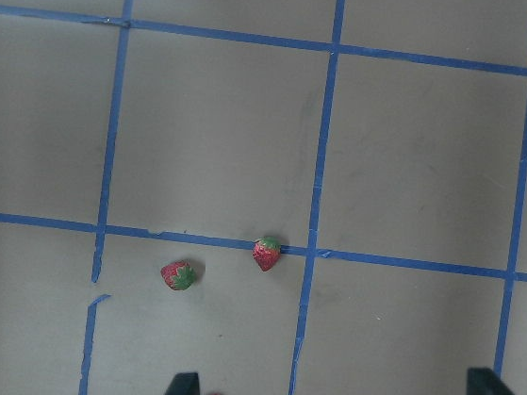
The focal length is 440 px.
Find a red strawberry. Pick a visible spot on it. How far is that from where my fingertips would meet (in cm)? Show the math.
Where the fingertips would meet: pixel (330, 380), depth ≈ 16.0 cm
Red strawberry: pixel (268, 247), depth ≈ 48.2 cm
Ahead = object depth − fingertip depth = 48.2 − 16.0 = 32.2 cm
Right of the fingertips ≈ -4.4 cm
Down from the fingertips ≈ -3.1 cm
Total distance = √(ahead² + right² + down²) = √(32.2² + (-4.4)² + (-3.1)²) = 32.6 cm
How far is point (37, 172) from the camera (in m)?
0.500
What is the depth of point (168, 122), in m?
0.499
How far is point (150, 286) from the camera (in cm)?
50.9
